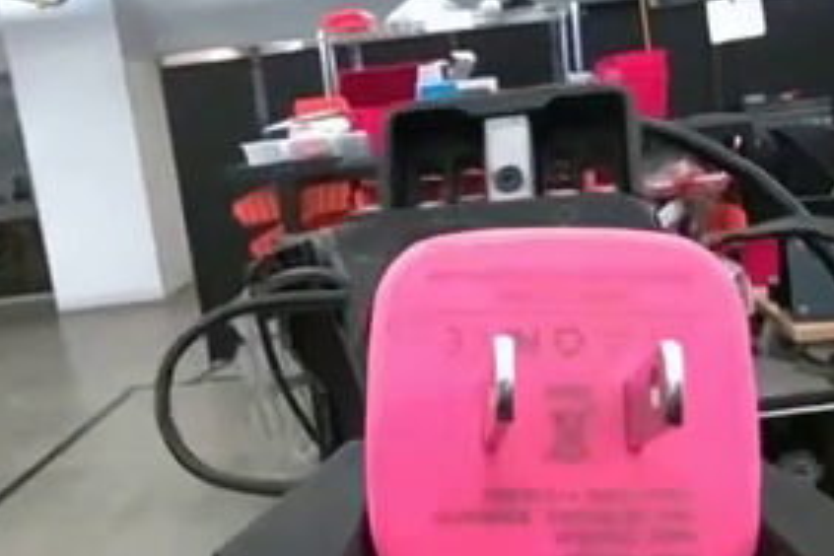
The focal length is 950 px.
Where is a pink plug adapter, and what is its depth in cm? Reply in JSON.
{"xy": [560, 359], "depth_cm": 8.5}
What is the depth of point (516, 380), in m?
0.085
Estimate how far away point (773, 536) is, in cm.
7.9
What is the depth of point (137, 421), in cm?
433.4
